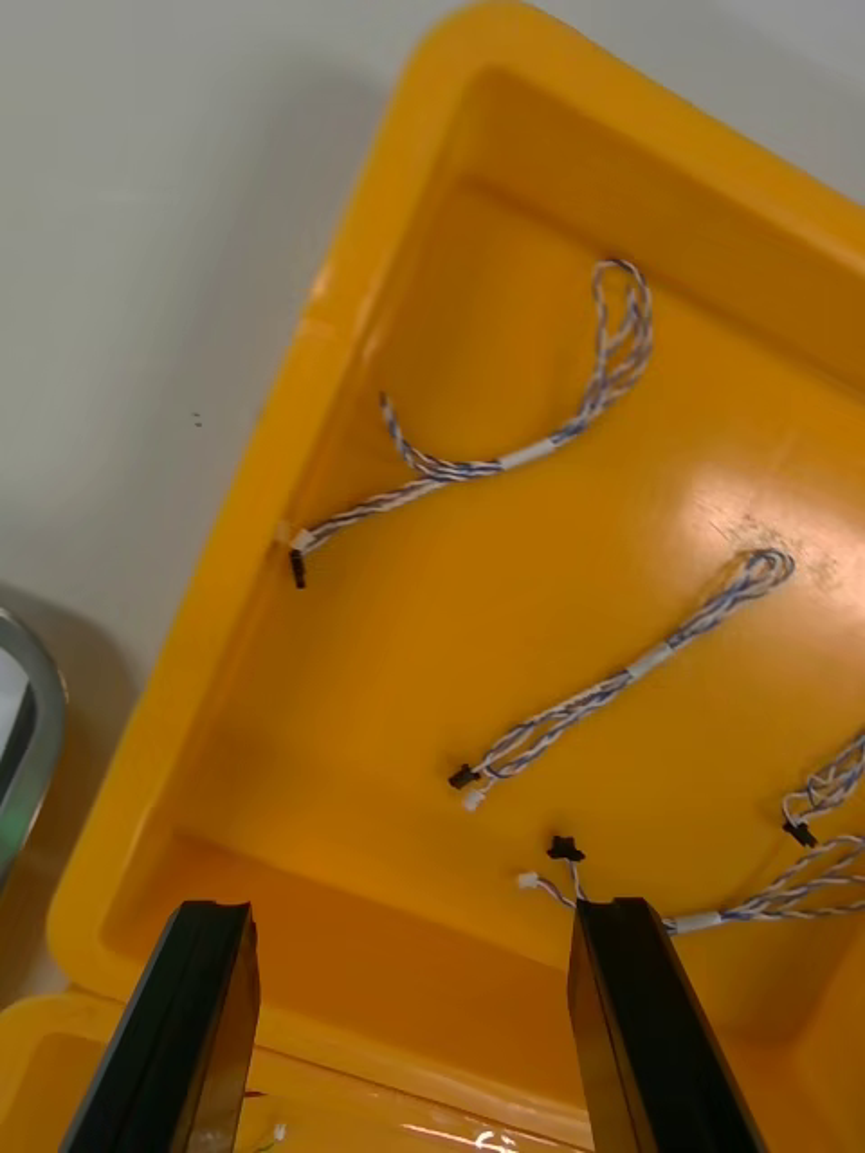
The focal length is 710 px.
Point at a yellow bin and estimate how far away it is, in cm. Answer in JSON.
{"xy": [319, 762], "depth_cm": 28.0}
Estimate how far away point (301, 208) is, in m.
0.240
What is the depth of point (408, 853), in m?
0.291
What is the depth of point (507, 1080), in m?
0.243
